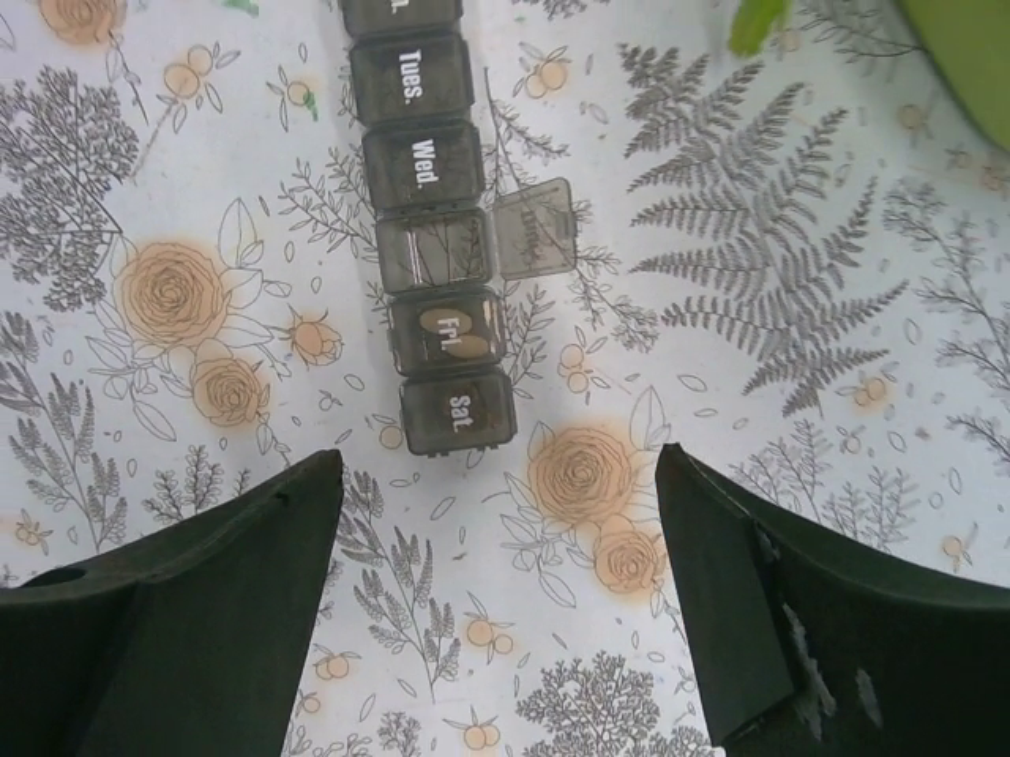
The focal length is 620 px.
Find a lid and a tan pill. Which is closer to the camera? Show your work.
Lid: at (534, 216), depth: about 19.2 cm
Tan pill: at (436, 319), depth: about 21.4 cm
Depths: 19.2 < 21.4
Answer: lid
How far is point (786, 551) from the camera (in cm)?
8.6
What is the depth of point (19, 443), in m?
0.235
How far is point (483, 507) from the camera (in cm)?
24.8
